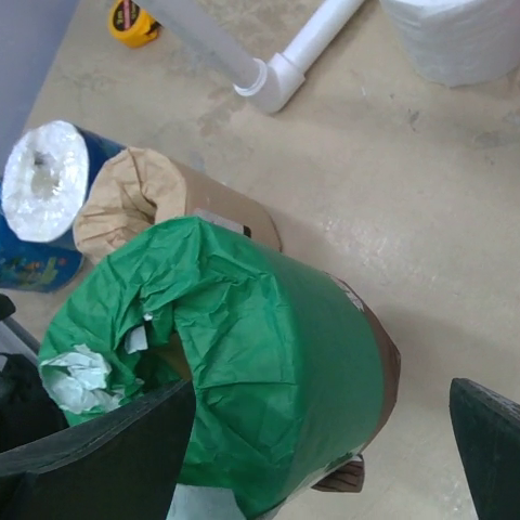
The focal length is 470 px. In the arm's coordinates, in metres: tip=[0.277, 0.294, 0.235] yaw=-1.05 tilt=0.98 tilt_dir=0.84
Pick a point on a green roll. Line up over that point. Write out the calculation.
Green roll: at (268, 322)
Where the gripper would land: (447, 363)
Error right in the image ≈ -0.020 m
Error up in the image ≈ 0.019 m
Image right, in the arm's axes = (cos(yaw), sin(yaw)) = (cos(-1.05), sin(-1.05)) = (0.498, -0.867)
Image up, in the arm's axes = (-sin(yaw), cos(yaw)) = (0.867, 0.498)
Move = error right × image right + error up × image up = -0.020 × (0.498, -0.867) + 0.019 × (0.867, 0.498) = (0.007, 0.027) m
New position = tip + move = (0.277, 0.294) + (0.007, 0.027) = (0.284, 0.321) m
Distance to move = √(0.007² + 0.027²) = 0.028 m
Lined up already (within 0.02 m)? 0.028 ≥ 0.02, so no
